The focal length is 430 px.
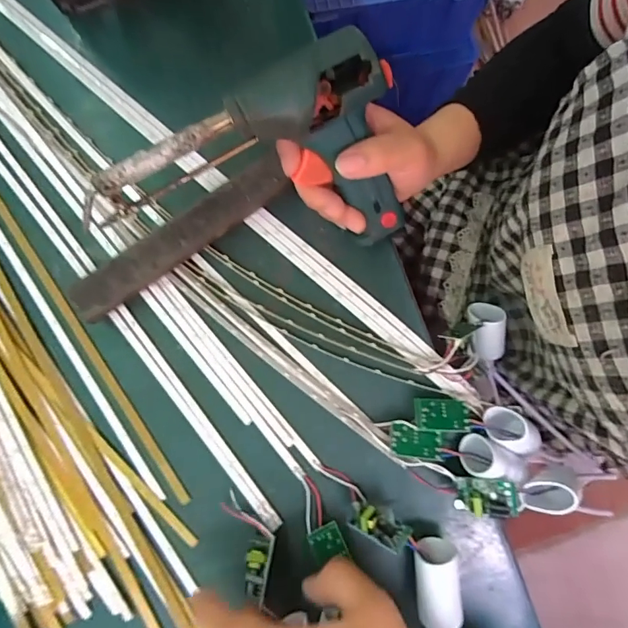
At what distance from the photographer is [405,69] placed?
86.8 cm

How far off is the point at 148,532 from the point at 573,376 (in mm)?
299

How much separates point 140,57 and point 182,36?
4.9 cm

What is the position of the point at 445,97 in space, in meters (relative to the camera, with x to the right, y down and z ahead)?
(0.319, -0.525, 0.970)

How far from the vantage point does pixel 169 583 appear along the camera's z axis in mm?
320

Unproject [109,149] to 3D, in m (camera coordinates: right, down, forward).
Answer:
(-0.166, -0.136, 0.340)

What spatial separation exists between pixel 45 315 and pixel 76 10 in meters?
0.263

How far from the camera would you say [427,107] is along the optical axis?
3.234 ft

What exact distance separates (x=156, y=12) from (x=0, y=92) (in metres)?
0.156

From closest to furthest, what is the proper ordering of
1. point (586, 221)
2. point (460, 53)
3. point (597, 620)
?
point (586, 221) → point (597, 620) → point (460, 53)

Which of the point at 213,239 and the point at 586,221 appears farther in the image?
the point at 213,239

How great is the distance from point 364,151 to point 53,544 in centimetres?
33.2

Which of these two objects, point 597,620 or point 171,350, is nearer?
point 171,350

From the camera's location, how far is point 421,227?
17.96 inches

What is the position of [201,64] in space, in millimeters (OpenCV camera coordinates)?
(-125, -278, 448)

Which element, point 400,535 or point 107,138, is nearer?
point 400,535

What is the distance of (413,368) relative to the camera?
0.320 m

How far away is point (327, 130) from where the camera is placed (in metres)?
0.243

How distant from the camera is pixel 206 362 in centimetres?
33.4

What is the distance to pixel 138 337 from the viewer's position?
1.095 feet

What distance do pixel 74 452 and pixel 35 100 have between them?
280 mm

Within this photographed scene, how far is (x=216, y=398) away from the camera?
0.335 metres

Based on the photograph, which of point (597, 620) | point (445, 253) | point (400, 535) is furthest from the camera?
point (597, 620)
